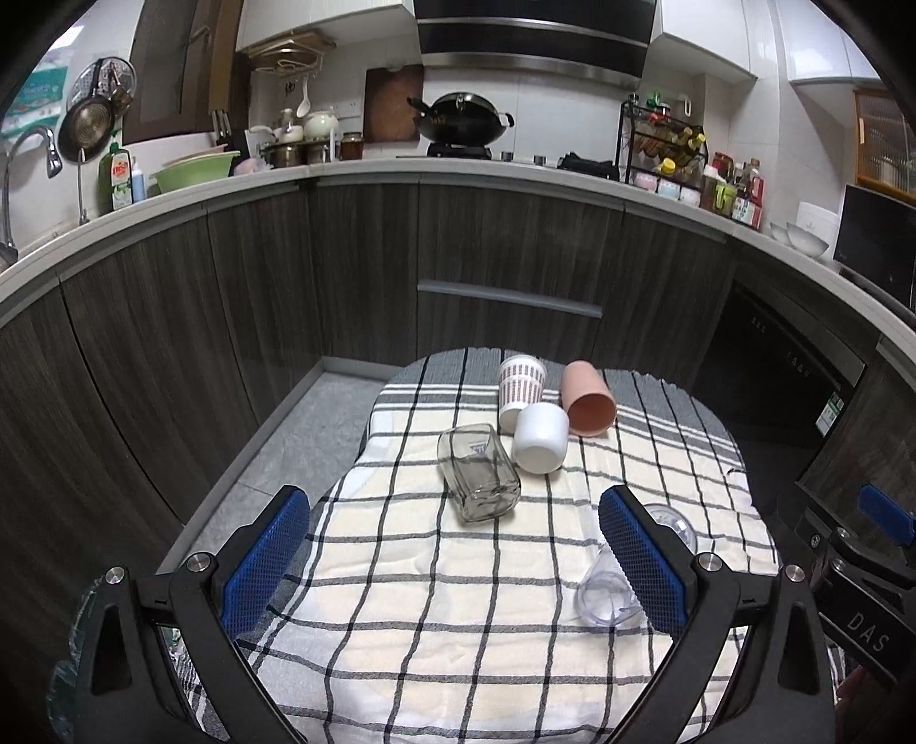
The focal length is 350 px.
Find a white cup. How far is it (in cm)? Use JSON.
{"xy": [542, 427], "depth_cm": 40.0}
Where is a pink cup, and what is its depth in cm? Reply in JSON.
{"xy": [589, 406], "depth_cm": 48.6}
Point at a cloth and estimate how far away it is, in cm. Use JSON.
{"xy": [421, 626], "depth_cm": 26.0}
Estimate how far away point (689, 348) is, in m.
1.016
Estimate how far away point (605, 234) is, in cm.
89.4
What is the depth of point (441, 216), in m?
0.963
